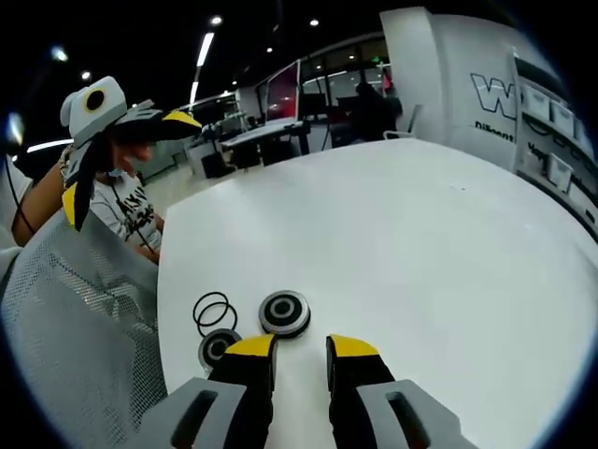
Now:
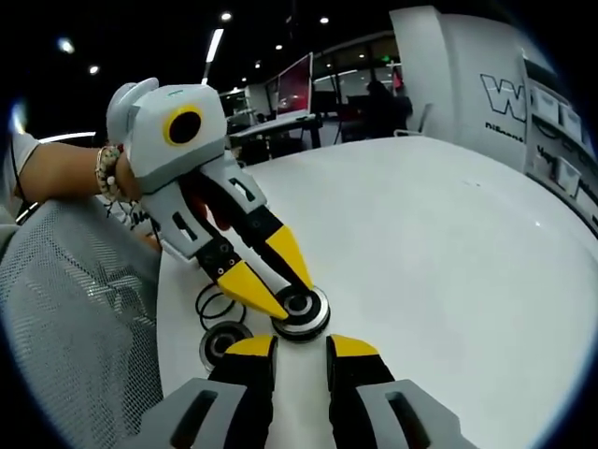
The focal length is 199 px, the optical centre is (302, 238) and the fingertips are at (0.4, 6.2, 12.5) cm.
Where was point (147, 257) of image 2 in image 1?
[143, 268]
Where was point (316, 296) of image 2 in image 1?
[298, 299]
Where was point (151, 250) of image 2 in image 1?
[147, 260]
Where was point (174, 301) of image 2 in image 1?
[173, 310]
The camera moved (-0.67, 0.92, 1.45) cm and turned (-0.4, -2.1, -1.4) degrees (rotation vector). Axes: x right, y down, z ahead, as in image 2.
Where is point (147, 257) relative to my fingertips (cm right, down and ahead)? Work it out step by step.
In image 1: (143, 268)
Lens distortion: too large to triangulate
Depth ≈ 21.4 cm
Right of the camera ≈ -21.5 cm
Down from the camera ≈ 2.7 cm
From the fingertips = (right, down, depth) - fingertips = (-21.5, 2.7, 21.4) - (0.4, 6.2, 12.5) = (-21.9, -3.5, 8.9) cm
Between the fingers? no
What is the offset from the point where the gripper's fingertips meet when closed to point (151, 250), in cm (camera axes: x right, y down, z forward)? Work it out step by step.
In image 1: (147, 260)
Lens distortion: too large to triangulate
Depth ≈ 22.8 cm
Right of the camera ≈ -21.8 cm
Down from the camera ≈ 1.7 cm
From the fingertips = (right, down, depth) - fingertips = (-21.8, 1.7, 22.8) - (0.4, 6.2, 12.5) = (-22.2, -4.5, 10.3) cm
Between the fingers? no
